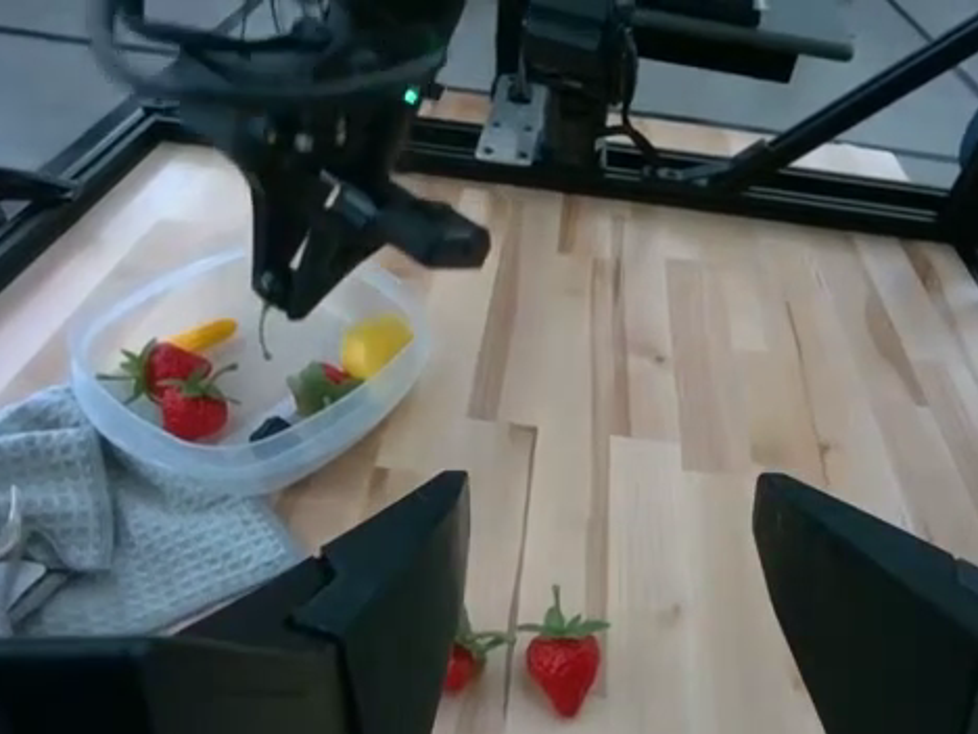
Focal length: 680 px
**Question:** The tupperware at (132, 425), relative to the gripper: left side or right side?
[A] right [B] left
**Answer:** B

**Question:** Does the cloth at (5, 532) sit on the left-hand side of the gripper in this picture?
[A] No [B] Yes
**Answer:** B

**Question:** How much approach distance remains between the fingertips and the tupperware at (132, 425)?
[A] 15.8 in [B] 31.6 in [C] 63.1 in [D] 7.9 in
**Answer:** D

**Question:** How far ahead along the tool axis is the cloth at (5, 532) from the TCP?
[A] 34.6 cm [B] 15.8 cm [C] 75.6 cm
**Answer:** B

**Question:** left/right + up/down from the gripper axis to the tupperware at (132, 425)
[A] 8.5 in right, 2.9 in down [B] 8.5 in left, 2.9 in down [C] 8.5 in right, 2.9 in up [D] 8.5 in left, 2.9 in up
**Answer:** B

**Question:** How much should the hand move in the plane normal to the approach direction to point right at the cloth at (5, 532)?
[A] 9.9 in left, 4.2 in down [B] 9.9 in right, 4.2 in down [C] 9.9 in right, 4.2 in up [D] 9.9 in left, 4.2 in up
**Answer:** A

